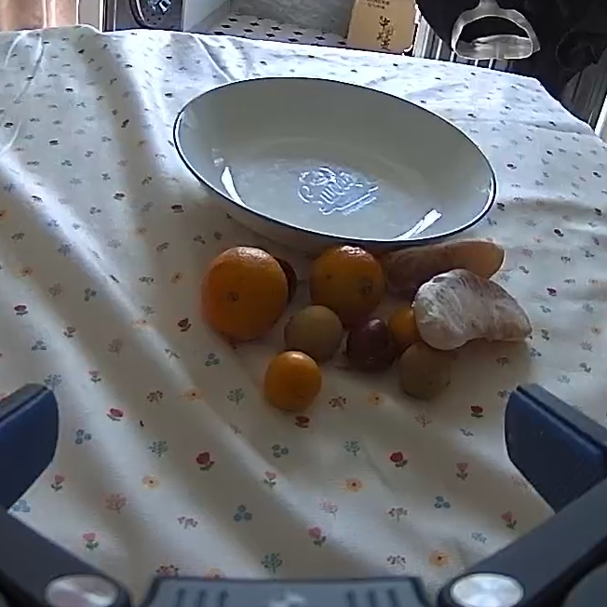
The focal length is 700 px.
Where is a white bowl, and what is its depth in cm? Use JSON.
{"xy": [316, 166], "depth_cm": 47.5}
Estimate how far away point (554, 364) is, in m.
0.35
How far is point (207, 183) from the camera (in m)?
0.38
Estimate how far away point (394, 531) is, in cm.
25.6
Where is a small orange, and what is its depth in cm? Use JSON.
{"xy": [244, 292], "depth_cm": 32.1}
